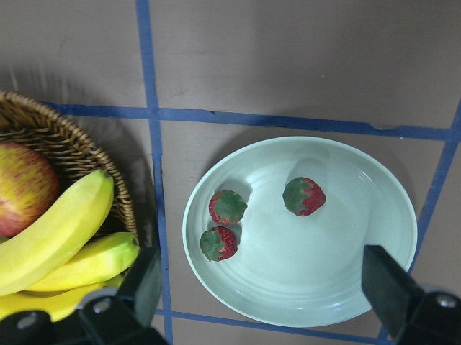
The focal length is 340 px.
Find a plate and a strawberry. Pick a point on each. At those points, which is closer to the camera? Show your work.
Plate: at (292, 274), depth ≈ 32.7 cm
Strawberry: at (218, 241), depth ≈ 29.3 cm
Compare the depths: 29.3 < 32.7
Answer: strawberry
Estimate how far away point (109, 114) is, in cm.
28.4
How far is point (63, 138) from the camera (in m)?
0.288
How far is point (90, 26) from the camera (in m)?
0.255
